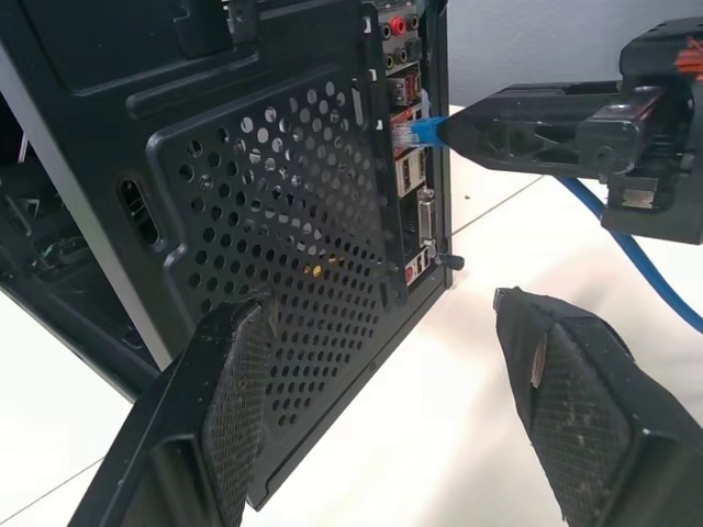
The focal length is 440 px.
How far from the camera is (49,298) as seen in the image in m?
0.351

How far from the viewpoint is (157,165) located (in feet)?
0.384

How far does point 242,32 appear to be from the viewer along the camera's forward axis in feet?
0.417

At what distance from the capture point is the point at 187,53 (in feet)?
0.383

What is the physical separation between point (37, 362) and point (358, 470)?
24.4cm

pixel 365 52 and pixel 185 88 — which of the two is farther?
pixel 365 52

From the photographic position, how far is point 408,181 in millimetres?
222

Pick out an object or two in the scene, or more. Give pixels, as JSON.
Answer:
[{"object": "mesh vent", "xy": [274, 220]}]

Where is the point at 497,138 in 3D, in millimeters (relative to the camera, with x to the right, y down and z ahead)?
(51, -45, 152)

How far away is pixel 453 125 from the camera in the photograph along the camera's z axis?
0.559ft

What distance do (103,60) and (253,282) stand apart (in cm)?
8.0

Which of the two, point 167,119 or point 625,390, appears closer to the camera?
point 625,390

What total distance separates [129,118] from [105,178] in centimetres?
1.7

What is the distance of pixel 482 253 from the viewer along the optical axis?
32.8cm

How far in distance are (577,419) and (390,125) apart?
6.08 inches

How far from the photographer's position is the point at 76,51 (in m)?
0.098

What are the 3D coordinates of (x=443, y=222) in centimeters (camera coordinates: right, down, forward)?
(5.7, -2.7, 26.9)

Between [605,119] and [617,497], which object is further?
[605,119]
